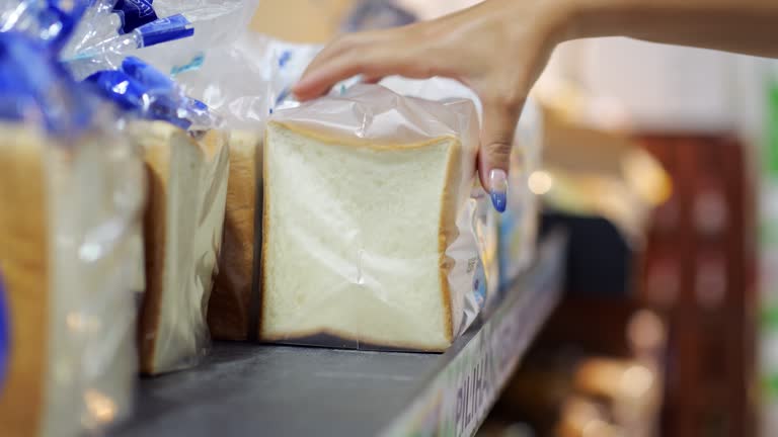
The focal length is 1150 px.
Operator: Under 10 in from the camera, the packaged bread loaf at (369, 223)? (Y/N)
Robot: N
Operator: Is the surface at (40, 161) nearer the camera than the surface at (388, 217), or is it the reverse? Reply in plain English.
Robot: Between the surface at (40, 161) and the surface at (388, 217), the lens is nearest to the surface at (40, 161).
Operator: Could you tell me how far apart the surface at (40, 161) and the packaged bread loaf at (369, 223) really are? Reply in plain English.
Robot: The segment joining the surface at (40, 161) and the packaged bread loaf at (369, 223) has a length of 9.0 in.
Operator: Tell me the distance from the camera to the surface at (48, 364). Reply in plain English.
Robot: Looking through the camera, the surface at (48, 364) is about 18.9 in away.
Operator: What's the length of the vector from the surface at (388, 217) to the surface at (48, 364)? Reply in plain English.
Robot: Going straight from the surface at (388, 217) to the surface at (48, 364) covers 9.3 in.
Operator: Tell me how far into the scene the surface at (35, 73) sits, measured from the camera. Reply in plain English.
Robot: From where the picture was taken, the surface at (35, 73) is about 19.1 in away.
